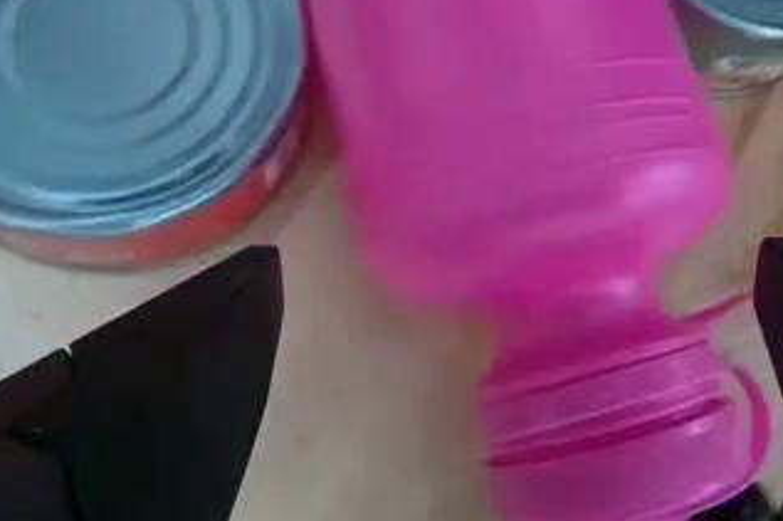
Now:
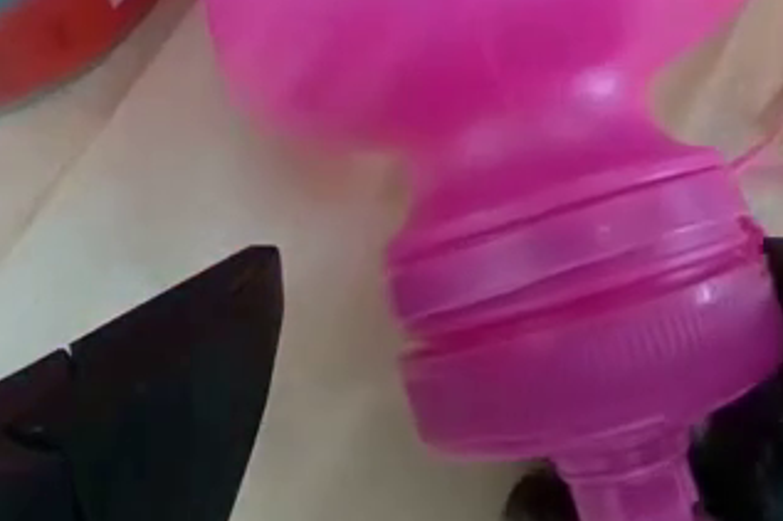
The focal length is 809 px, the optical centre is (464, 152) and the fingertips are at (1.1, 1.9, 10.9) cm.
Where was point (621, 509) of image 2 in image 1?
out of view
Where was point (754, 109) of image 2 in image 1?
[734, 266]
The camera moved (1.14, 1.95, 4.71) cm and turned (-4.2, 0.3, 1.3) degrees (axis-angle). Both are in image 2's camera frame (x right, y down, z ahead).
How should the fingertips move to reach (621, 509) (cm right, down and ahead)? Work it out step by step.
In image 1: out of view, so can't triangulate
Depth ~ 9.5 cm
Right of the camera = (x - centre x) * depth / focal length = (621 - 464) * 9.5 / 809 = 1.8 cm
Down from the camera = (y - centre y) * depth / focal length = (509 - 152) * 9.5 / 809 = 4.2 cm
From the fingertips = (right, down, depth) - fingertips = (1.8, 4.2, 9.5) - (1.1, 1.9, 10.9) = (0.7, 2.3, -1.4) cm
Would the fingertips close on that exact spot? maybe
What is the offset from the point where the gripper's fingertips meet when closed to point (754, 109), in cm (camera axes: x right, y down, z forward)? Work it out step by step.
In image 1: (734, 266)
Lens distortion: small
Without the rotation = (734, 266) rotated by (4.2, -0.3, -1.3) degrees = (729, 200)
Parallax in y = 200 - 109 = 91 px
Pixels from centre = 200 - 152 = 48 px
Depth = (focal length * move down - pixels from centre * move ahead) / parallax = (809 * 1.95 - 48 * 4.71) / 91 = (1577.55 - 226.08) / 91 = 1351.47 / 91 = 14.9 cm
Right of the camera = (x - centre x) * depth / focal length = (754 - 464) * 14.9 / 809 = 5.3 cm
Down from the camera = (y - centre y) * depth / focal length = (109 - 152) * 14.9 / 809 = -0.8 cm
From the fingertips = (right, down, depth) - fingertips = (5.3, -0.8, 14.9) - (1.1, 1.9, 10.9) = (4.2, -2.7, 4.0) cm
Would the fingertips close on that exact spot? no
